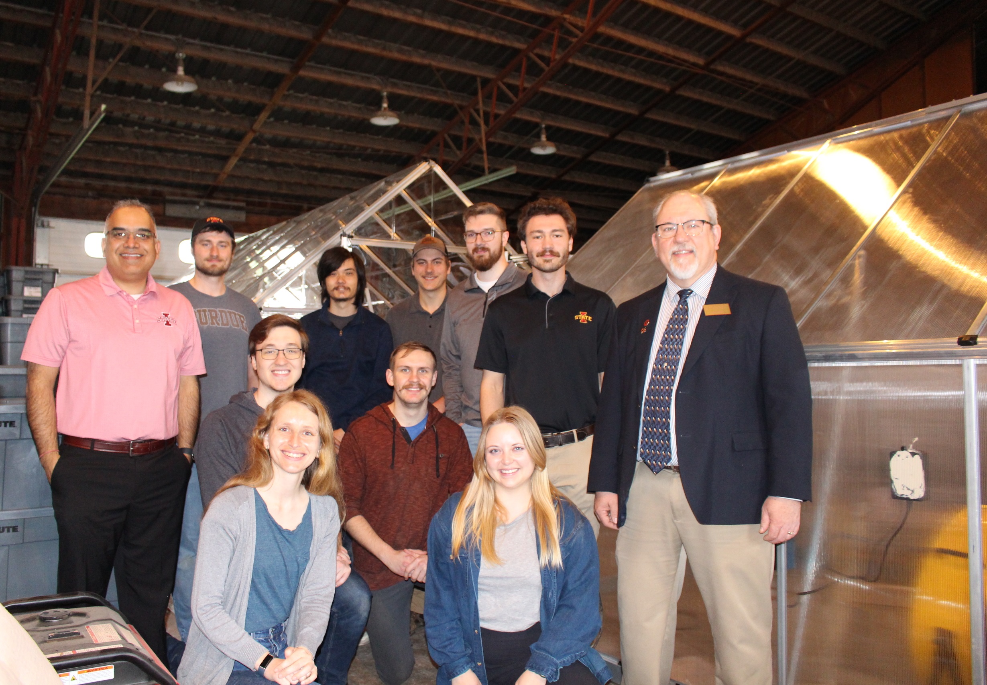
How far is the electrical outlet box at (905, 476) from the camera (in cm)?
269.3
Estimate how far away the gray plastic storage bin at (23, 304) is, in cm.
581.6
